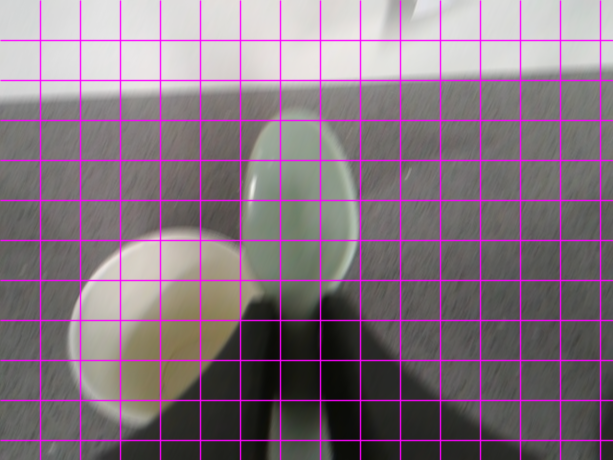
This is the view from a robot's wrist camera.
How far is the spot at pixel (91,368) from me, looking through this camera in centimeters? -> 20.4 centimeters
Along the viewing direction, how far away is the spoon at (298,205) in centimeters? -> 13.0 centimeters
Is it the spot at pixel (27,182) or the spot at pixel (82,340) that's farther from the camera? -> The spot at pixel (27,182)
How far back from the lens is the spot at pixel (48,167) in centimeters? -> 41.9 centimeters
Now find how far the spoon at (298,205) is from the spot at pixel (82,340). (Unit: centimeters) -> 13.2 centimeters
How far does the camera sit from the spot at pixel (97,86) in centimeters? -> 46.0 centimeters
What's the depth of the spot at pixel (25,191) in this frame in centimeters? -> 40.6 centimeters
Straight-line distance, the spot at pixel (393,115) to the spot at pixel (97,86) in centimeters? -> 28.9 centimeters
